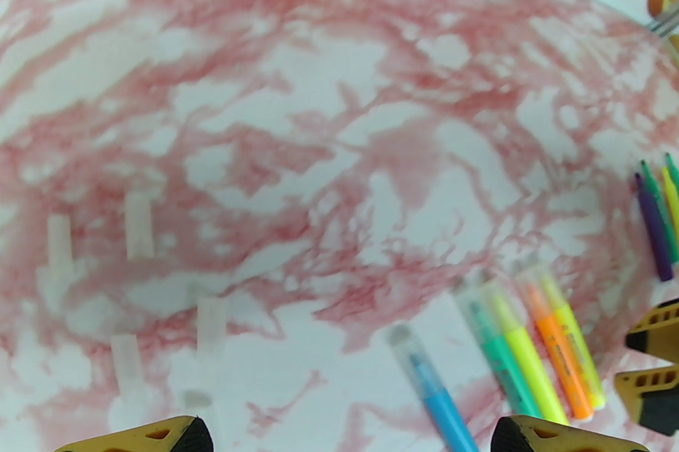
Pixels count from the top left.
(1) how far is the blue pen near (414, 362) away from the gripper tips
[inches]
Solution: Roughly 5.7 in
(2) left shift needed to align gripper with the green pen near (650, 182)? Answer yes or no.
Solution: No
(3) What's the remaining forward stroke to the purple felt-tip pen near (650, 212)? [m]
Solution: Roughly 0.230 m
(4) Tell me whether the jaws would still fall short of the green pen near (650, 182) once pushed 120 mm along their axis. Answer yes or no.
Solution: Yes
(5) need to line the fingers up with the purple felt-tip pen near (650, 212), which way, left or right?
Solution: Right
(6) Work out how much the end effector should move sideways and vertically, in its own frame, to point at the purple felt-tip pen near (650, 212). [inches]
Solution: 12.7 in to the right / 1.6 in down
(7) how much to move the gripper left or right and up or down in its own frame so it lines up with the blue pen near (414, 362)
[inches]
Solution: 1.9 in to the right / 3.3 in down
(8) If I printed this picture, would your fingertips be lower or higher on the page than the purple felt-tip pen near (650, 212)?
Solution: Lower
